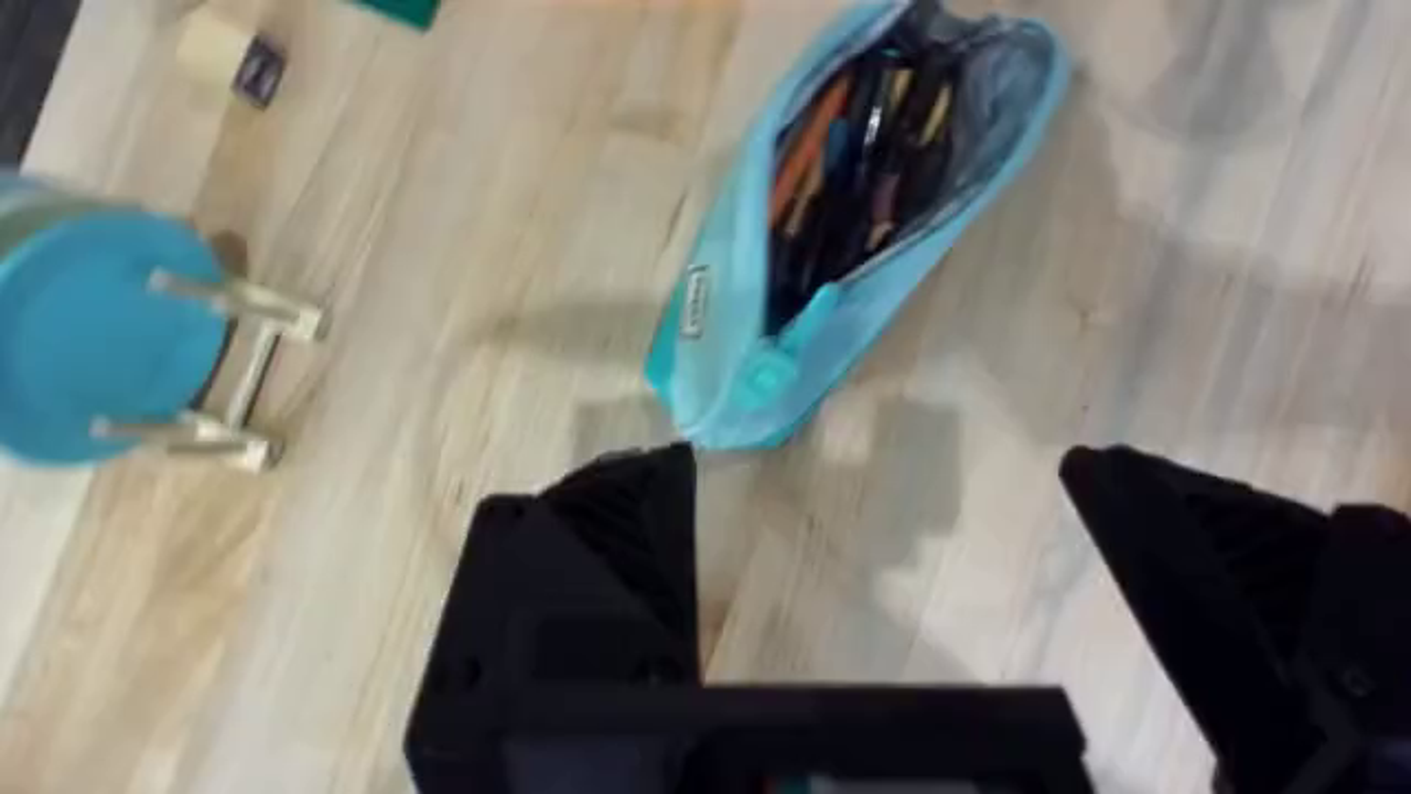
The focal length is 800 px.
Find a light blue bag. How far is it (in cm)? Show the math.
Position in the image: (741, 382)
Opposite edges: (747, 130), (921, 279)
Apparent size = sqrt((921 - 747)^2 + (279 - 130)^2) = 229 px
Physical size ≈ 9.1 cm
Distance = focal length * physical size / apparent size = 800 * 9.1 / 229 = 31.8 cm
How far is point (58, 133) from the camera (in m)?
0.398
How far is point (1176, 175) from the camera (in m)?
0.404
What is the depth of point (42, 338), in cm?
30.3
